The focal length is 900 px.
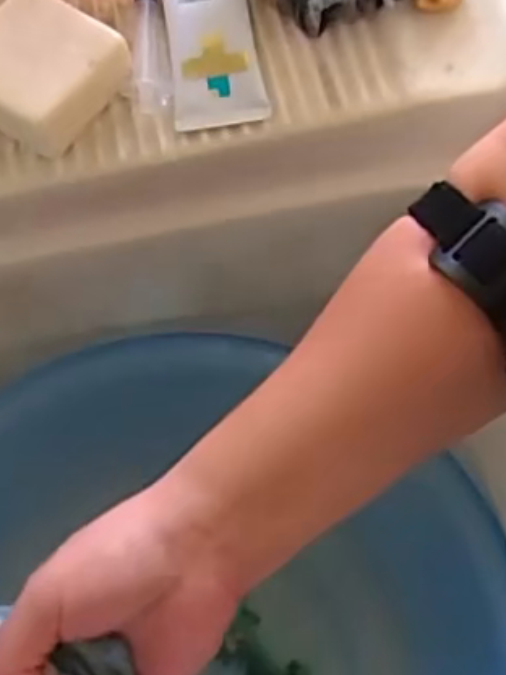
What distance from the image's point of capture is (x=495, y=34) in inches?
17.94

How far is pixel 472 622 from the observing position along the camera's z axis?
610 millimetres

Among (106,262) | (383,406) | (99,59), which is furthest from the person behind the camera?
(106,262)

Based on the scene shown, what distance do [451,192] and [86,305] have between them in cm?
26.0

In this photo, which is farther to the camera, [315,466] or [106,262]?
[106,262]

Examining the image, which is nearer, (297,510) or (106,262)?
(297,510)

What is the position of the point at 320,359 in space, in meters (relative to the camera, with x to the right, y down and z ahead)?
(0.027, 0.008, 0.357)

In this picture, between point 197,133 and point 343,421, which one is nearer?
point 343,421

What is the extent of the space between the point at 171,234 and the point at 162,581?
0.195m

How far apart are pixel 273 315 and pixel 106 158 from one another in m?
0.198

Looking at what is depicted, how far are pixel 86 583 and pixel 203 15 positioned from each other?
27.9cm

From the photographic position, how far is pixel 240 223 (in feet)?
1.638

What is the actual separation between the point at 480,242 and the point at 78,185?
0.701 feet

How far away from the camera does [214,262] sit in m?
0.529

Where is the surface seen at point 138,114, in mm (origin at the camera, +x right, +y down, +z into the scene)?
(-58, -113, 449)

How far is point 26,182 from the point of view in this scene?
1.465ft

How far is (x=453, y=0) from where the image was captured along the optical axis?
459mm

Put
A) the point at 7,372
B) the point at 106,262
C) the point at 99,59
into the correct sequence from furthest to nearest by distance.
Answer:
the point at 7,372, the point at 106,262, the point at 99,59

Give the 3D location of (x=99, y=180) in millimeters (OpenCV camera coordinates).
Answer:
(-77, -79, 453)

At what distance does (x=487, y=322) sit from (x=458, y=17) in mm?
207

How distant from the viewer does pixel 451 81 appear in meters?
0.451

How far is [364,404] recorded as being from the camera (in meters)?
0.348

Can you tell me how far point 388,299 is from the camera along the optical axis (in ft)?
1.149
